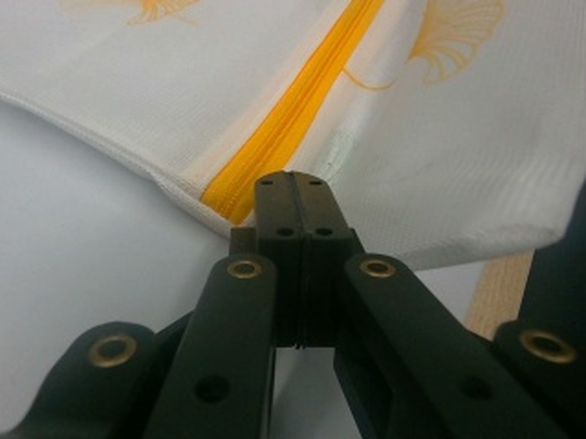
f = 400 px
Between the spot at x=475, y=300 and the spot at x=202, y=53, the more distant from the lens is the spot at x=202, y=53.
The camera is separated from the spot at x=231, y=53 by 6 inches.
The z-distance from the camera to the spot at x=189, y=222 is 4 inches.
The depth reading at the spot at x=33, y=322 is 3 inches.
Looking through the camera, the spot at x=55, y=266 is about 4 inches away.
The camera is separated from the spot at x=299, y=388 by 4 inches.
